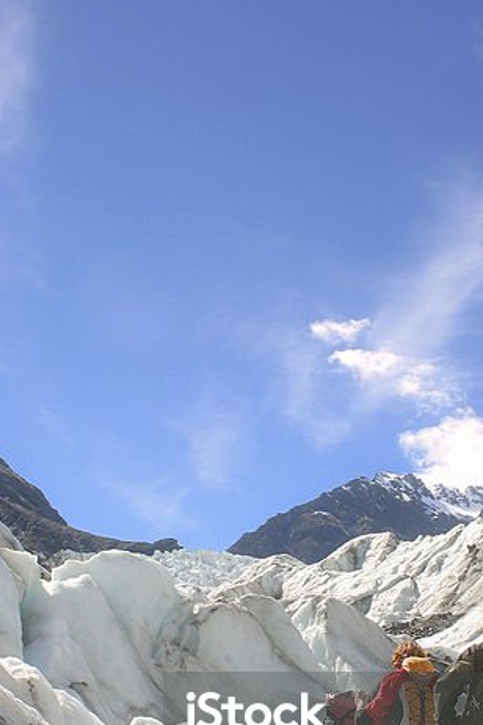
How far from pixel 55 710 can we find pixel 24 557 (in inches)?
498

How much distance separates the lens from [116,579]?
24701mm

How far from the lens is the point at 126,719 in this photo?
66.2ft

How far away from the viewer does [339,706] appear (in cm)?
1034

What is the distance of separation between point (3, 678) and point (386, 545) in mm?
45415

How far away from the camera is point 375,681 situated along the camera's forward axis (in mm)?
23510

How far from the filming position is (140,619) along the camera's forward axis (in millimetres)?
24010

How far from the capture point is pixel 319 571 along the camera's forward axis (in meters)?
47.7

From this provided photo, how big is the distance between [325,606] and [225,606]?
3.25m

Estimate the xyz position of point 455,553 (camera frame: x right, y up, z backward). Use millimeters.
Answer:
(8682, -7792, -42479)

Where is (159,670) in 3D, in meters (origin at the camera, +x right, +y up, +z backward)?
(-1.80, -6.79, -22.90)

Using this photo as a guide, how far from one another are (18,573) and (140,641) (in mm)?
3454

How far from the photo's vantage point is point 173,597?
2530 centimetres

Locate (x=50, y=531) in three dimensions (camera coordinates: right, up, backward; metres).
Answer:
(-12.92, -11.61, -72.14)

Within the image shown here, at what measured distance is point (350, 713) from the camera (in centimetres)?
1028

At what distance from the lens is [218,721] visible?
894 inches
